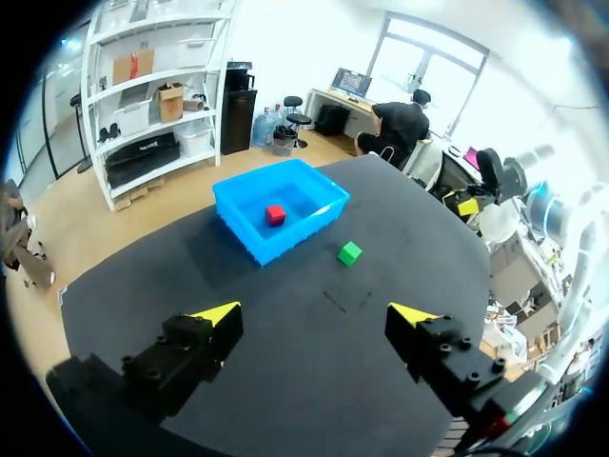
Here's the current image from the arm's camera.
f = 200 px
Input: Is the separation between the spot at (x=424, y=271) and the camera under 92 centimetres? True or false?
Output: true
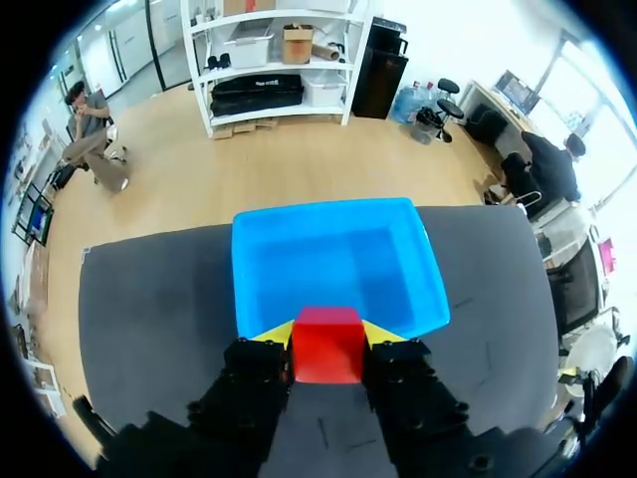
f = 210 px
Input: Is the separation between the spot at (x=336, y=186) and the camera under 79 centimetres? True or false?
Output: false
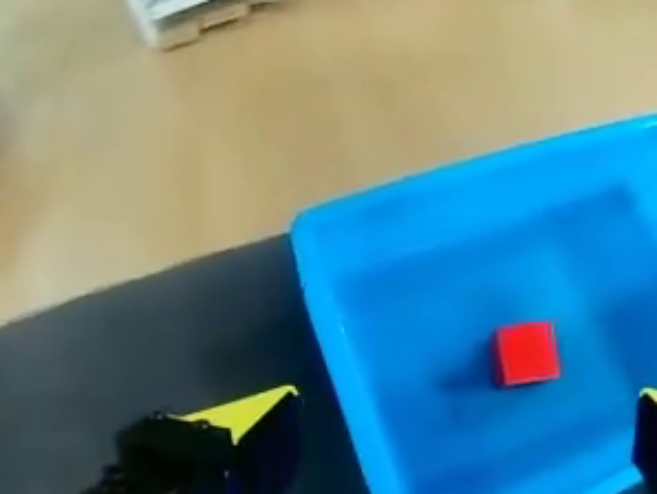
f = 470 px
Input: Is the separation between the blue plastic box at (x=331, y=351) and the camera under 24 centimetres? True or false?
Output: true
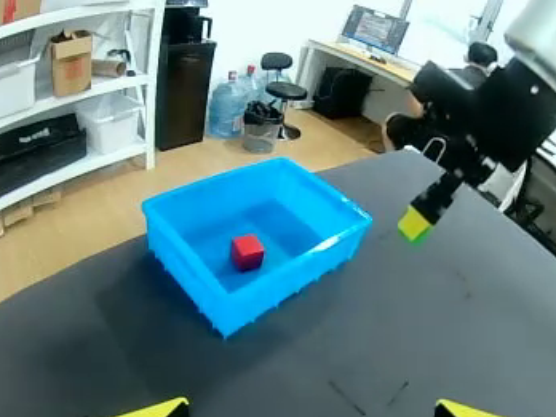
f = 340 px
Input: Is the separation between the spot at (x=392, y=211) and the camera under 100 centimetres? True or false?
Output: true
